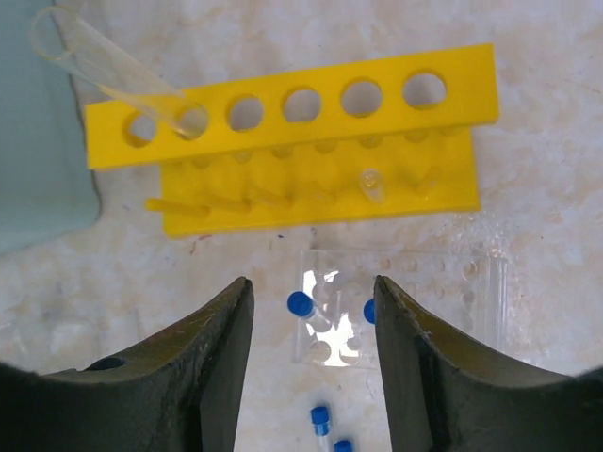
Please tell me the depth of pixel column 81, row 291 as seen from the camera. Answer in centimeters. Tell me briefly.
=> The distance between the lens and pixel column 81, row 291 is 35 cm.
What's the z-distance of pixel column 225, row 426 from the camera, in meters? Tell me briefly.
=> The estimated depth of pixel column 225, row 426 from the camera is 0.10 m.
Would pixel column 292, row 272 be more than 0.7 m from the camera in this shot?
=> No
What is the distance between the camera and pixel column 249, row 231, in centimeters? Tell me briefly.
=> The estimated depth of pixel column 249, row 231 from the camera is 32 cm.
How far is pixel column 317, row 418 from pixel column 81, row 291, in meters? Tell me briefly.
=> Measured in 3D, the distance from pixel column 317, row 418 to pixel column 81, row 291 is 0.22 m.
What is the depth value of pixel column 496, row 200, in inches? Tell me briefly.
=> Along the camera's viewing axis, pixel column 496, row 200 is 11 in out.
